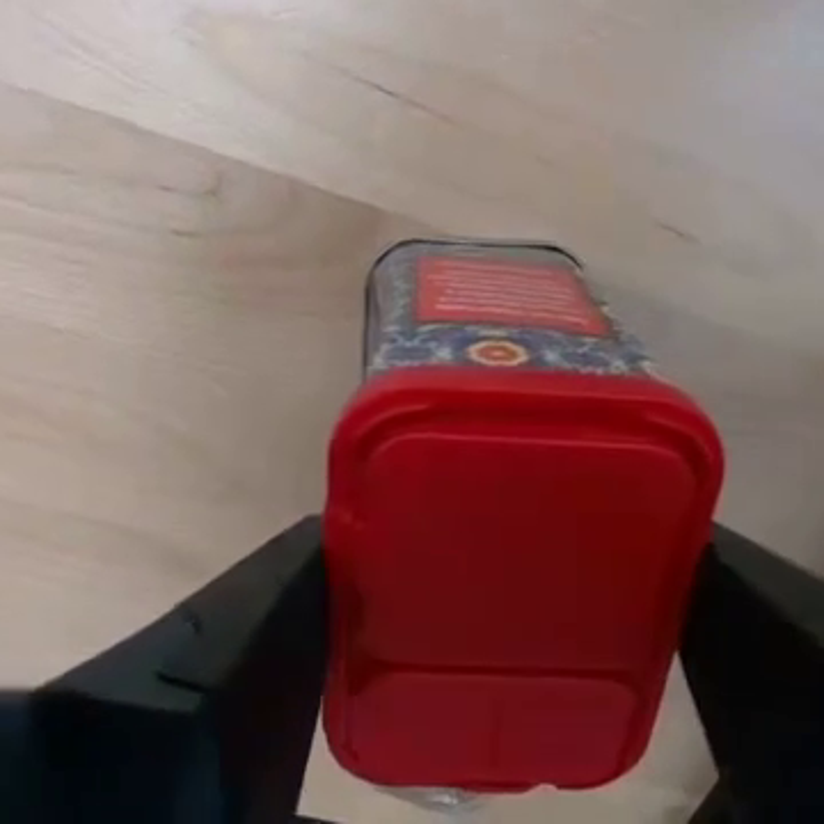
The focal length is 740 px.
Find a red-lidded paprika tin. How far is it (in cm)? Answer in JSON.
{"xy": [525, 458], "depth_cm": 8.3}
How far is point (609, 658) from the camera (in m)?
0.10
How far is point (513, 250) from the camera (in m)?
0.15
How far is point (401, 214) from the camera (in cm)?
15.1
